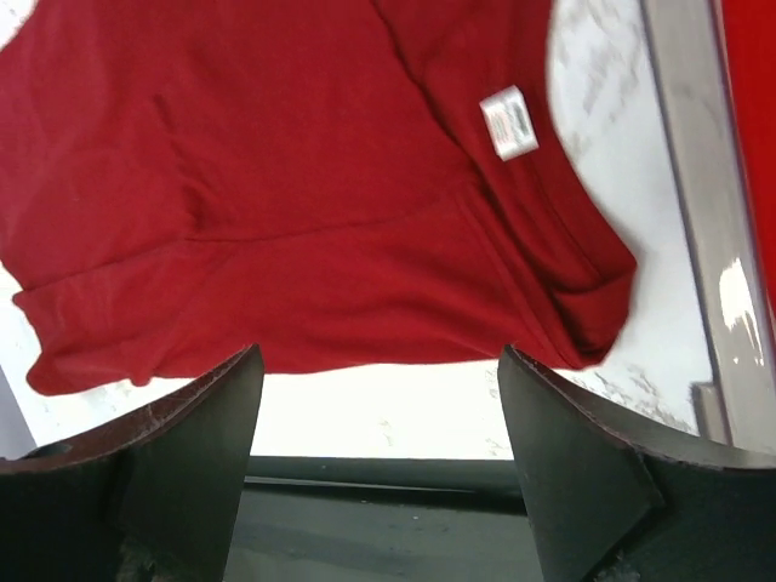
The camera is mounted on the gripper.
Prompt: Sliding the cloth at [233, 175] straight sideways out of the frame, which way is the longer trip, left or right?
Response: right

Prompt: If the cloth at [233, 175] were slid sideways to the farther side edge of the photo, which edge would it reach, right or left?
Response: right

